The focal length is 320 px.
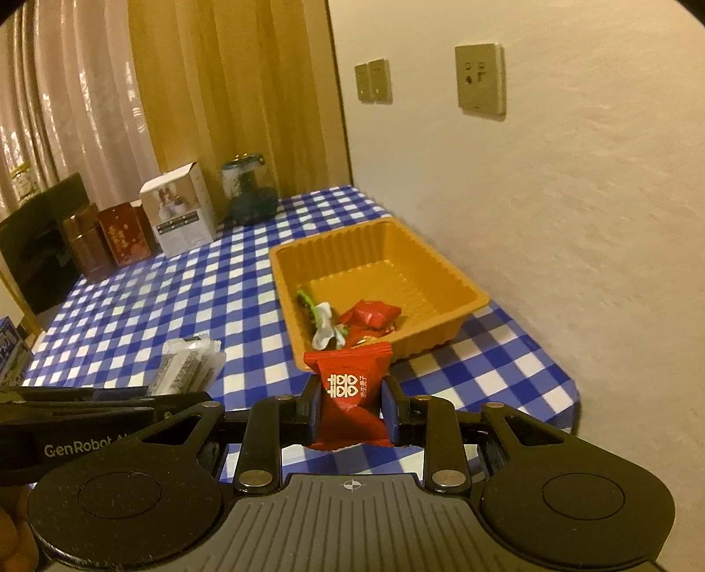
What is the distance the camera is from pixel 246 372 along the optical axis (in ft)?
1.276

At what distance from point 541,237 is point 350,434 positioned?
0.981ft

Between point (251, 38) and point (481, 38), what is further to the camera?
point (251, 38)

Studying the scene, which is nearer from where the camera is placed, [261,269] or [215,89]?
[261,269]

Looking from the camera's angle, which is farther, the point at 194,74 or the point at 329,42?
the point at 329,42

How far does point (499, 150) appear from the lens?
1.054 feet

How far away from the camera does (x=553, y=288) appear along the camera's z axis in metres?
0.309

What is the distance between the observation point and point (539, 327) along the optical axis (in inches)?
13.61

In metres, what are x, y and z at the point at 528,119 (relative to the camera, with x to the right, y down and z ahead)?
(0.179, -0.186, 0.259)

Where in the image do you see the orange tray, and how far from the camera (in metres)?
(440, 268), 0.404 metres

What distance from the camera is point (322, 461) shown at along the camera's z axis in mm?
281

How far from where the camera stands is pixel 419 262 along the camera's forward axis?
45.6 centimetres

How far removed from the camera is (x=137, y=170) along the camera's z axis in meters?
1.341

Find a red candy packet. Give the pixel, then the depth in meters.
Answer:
(350, 391), 0.131 meters

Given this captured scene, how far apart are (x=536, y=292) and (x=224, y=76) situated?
2.648ft

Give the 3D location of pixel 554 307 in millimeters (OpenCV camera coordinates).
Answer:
(224, 4, 314)

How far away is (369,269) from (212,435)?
47.0 cm

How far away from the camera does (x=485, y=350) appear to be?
0.359 metres

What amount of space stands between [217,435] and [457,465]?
0.198 feet
